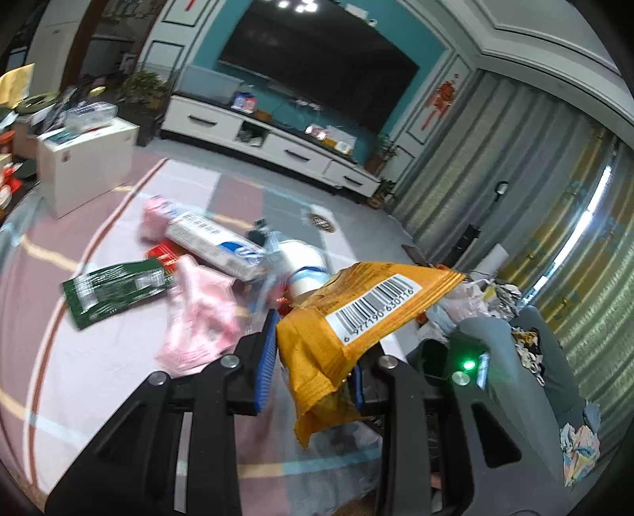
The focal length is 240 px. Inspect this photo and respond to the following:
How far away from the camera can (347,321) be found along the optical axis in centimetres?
8.8

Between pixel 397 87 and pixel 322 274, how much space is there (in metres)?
2.462

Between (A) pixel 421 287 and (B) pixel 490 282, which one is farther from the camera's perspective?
(B) pixel 490 282

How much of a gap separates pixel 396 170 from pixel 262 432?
292.3 centimetres

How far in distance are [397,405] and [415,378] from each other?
1.5cm

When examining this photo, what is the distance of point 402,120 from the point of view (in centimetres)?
220.6

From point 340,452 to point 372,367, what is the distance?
0.254m

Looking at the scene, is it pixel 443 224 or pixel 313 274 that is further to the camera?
pixel 443 224

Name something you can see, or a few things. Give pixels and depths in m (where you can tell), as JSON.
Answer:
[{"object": "white box cabinet", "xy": [87, 167]}, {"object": "white carton", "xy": [214, 246], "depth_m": 0.318}, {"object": "long white TV stand", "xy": [277, 146], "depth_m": 1.874}, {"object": "pink packet", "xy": [197, 317], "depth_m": 0.248}, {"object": "orange snack wrapper", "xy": [356, 313], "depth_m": 0.089}, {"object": "green wrapper", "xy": [115, 291], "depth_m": 0.213}]

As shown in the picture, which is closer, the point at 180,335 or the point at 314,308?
the point at 314,308

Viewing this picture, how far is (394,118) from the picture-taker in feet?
7.142

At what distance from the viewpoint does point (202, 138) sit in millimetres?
1647

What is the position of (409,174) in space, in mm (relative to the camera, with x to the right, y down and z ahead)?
(1251, -994, 2678)

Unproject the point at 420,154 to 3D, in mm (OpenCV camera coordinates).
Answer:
(1368, -1219, 2542)

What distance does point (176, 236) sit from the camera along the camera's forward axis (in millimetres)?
311

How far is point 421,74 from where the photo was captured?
183.4 cm

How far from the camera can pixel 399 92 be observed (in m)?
1.944

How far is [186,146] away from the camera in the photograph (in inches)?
64.70
